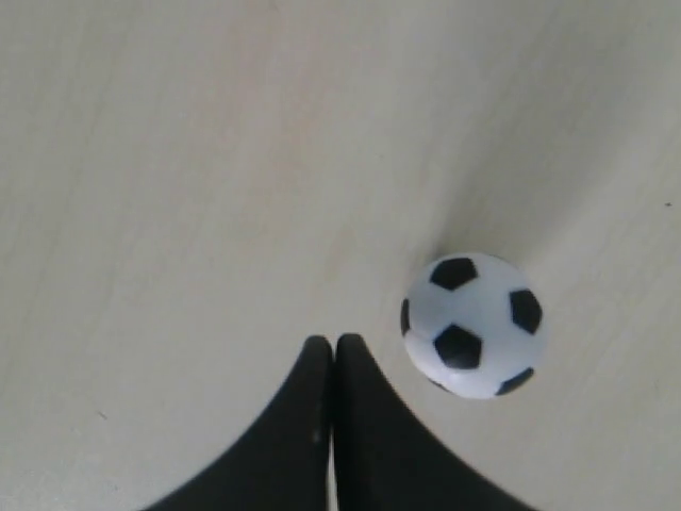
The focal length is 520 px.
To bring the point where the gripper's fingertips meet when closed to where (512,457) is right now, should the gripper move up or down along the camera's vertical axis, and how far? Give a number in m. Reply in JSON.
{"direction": "down", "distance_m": 0.038}

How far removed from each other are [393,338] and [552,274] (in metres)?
0.049

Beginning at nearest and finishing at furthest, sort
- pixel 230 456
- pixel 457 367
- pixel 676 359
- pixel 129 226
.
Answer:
1. pixel 230 456
2. pixel 457 367
3. pixel 129 226
4. pixel 676 359

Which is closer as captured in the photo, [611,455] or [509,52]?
[509,52]

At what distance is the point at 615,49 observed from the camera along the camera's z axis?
135 millimetres

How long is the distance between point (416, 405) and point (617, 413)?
0.208ft

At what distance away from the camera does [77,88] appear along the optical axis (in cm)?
12.7

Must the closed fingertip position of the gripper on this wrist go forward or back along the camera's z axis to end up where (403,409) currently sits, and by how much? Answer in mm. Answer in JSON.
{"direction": "back", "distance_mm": 34}

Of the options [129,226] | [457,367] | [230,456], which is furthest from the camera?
[129,226]

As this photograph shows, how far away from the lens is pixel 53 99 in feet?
0.418

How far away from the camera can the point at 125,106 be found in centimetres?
12.9

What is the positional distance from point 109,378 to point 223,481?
0.321 feet

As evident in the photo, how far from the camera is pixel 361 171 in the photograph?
0.452ft

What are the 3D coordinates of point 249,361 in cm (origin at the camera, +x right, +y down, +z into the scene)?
(-2.5, 3.6, 15.0)

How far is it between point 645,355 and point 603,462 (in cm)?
3.8

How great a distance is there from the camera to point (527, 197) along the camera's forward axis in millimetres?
143

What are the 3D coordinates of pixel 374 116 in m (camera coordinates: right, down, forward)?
(0.009, -0.030, 0.134)

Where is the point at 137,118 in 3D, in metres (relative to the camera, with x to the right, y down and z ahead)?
(-0.050, -0.028, 0.130)

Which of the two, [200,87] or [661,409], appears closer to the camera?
[200,87]

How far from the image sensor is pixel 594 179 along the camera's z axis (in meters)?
0.143

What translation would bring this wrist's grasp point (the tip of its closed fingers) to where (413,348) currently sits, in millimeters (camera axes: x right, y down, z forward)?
(18, -5, 3)

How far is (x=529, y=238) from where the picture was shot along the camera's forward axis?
5.77 inches

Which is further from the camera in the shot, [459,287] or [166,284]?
[166,284]

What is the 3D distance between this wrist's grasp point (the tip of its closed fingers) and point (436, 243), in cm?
4.7

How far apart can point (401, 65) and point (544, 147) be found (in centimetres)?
4.4

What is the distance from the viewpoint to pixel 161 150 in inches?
5.22

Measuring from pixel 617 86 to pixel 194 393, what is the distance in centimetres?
14.2
